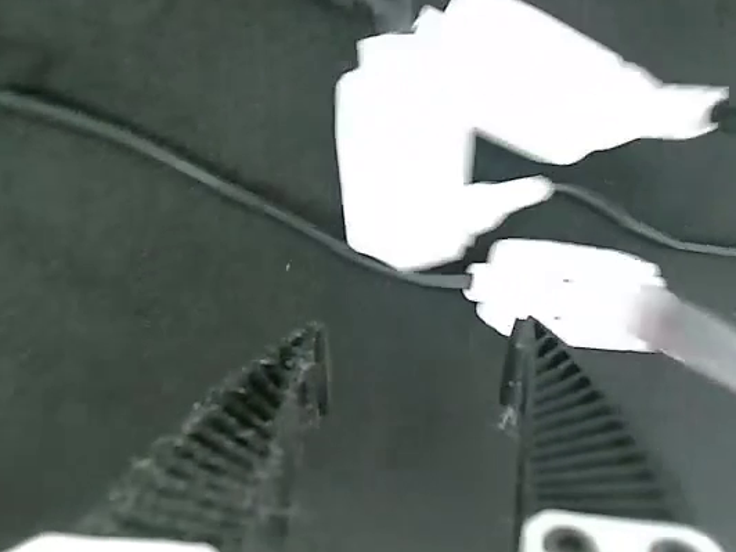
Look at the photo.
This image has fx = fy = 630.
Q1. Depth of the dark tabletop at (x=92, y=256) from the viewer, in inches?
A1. 6.6

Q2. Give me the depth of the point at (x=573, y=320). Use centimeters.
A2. 18.7

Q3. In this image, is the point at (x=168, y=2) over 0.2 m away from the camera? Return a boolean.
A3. False

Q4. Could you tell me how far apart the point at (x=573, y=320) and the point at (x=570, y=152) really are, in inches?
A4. 2.0

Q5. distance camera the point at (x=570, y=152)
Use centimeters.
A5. 17.4

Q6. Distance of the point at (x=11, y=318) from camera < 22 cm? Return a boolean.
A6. True

